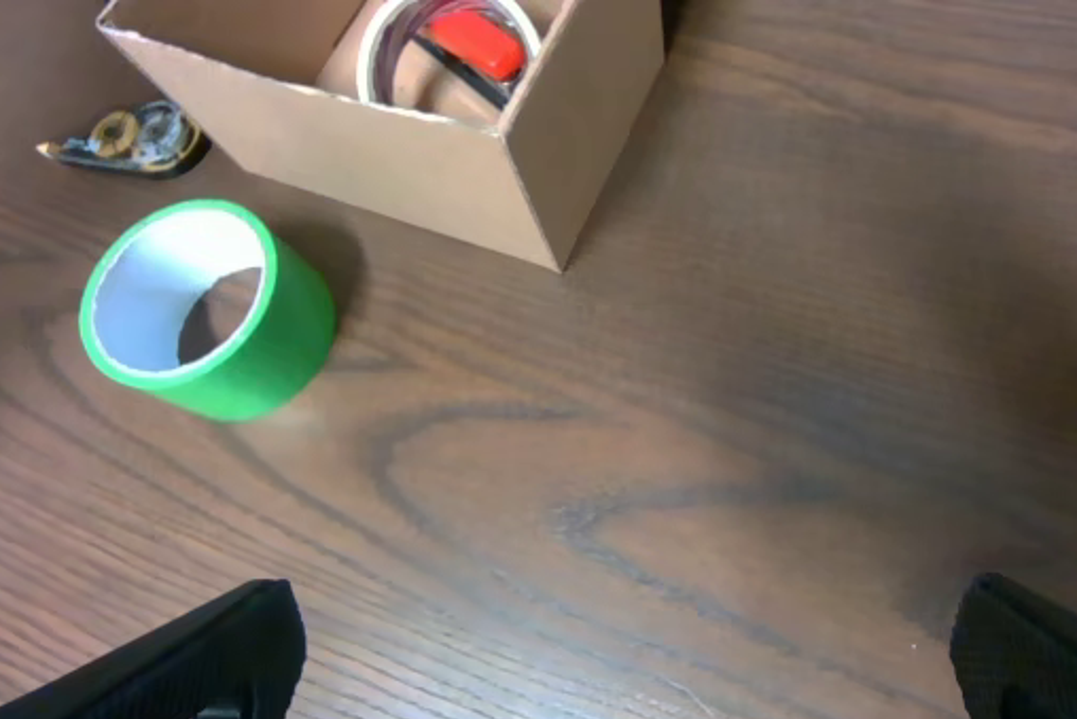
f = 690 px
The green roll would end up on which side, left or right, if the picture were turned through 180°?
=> Right.
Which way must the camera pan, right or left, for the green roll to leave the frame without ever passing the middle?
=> Right.
